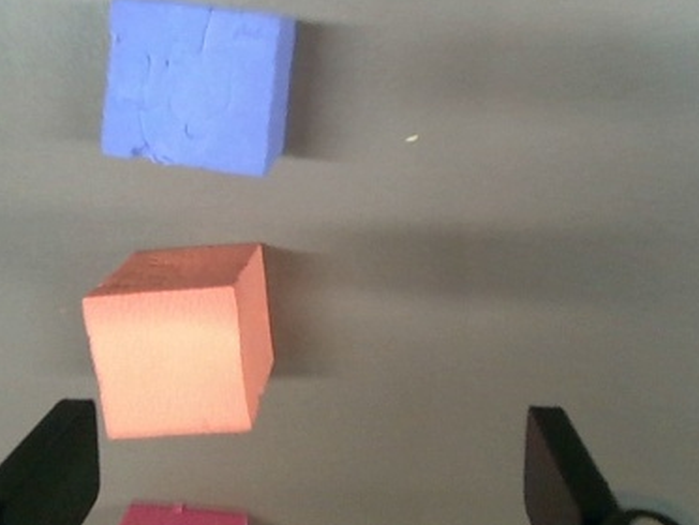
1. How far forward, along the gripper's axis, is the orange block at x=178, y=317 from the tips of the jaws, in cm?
11.1 cm
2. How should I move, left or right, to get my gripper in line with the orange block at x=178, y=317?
left
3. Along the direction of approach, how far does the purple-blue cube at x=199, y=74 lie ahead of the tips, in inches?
4.1 in
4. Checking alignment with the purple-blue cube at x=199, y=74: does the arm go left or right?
left
